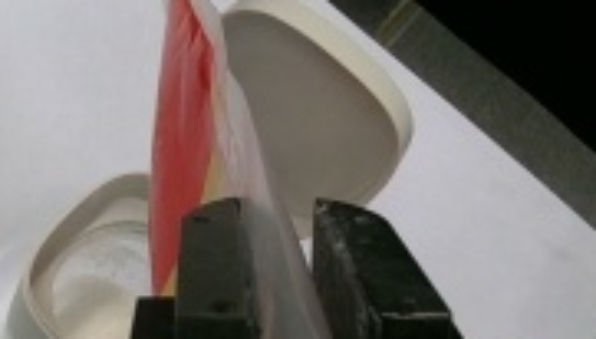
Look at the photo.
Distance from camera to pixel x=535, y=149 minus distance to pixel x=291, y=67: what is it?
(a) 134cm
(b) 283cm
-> a
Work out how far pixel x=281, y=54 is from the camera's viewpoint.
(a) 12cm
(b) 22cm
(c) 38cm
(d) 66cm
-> b
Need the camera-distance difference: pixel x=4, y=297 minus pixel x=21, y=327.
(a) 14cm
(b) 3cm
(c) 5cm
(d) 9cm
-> d
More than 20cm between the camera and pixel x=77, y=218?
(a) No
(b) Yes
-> b
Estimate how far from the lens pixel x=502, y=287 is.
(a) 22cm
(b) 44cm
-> b
